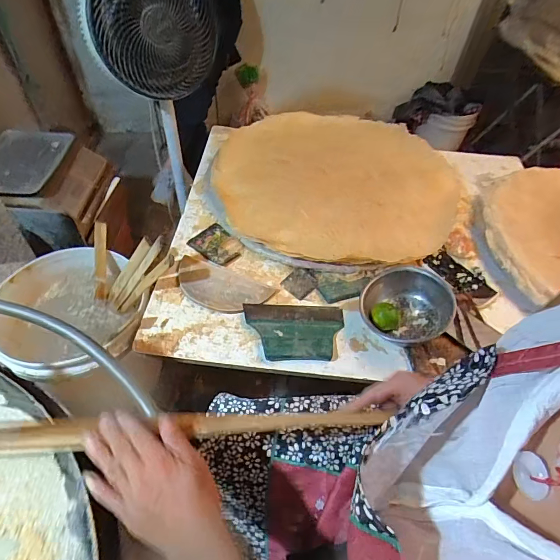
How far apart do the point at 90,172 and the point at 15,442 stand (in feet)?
3.519

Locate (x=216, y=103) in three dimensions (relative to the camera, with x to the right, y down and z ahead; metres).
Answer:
(-0.313, -0.869, 1.897)

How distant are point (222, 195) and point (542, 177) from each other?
2.819ft

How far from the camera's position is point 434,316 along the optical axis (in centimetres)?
74.3

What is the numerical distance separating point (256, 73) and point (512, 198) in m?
1.451

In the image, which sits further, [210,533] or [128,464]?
[128,464]

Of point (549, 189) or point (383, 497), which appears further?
point (549, 189)

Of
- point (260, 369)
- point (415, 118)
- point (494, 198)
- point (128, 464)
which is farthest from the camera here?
point (415, 118)

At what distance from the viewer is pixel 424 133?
2057 mm

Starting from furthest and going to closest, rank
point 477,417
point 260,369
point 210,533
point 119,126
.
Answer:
point 119,126, point 260,369, point 210,533, point 477,417

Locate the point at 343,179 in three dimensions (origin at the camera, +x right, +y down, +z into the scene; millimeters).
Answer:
(170, -269, 1037)

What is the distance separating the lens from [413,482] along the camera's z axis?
0.877 ft

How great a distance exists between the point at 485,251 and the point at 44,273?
0.989 metres

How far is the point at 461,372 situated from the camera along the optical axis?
0.300m

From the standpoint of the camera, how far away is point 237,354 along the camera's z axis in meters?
0.696

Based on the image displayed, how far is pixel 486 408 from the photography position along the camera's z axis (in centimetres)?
25.9

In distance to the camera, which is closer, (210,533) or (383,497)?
(383,497)

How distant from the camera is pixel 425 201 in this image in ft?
3.204

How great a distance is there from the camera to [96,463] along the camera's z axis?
396 millimetres

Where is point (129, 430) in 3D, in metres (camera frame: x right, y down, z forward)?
(-0.158, 0.158, 0.405)

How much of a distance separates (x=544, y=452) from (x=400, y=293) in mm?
575

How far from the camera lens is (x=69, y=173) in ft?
3.969

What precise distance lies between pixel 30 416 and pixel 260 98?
2047mm
